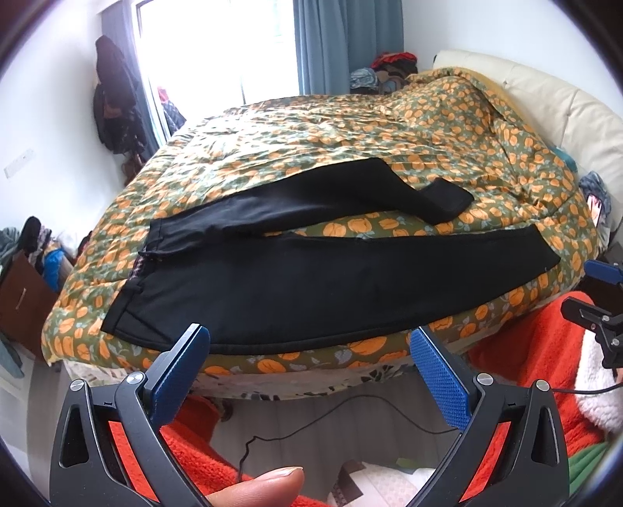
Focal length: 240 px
Give me the direct distance from point (x=244, y=455) to the bed at (x=351, y=140). Reply in plain English. My estimate is 45.7 inches.
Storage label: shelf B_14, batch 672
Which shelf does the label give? The label gives shelf B_14.
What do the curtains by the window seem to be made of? Fabric
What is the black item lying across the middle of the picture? A pair of trousers
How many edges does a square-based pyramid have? A square-based pyramid has eight edges.
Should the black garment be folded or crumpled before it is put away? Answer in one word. Folded
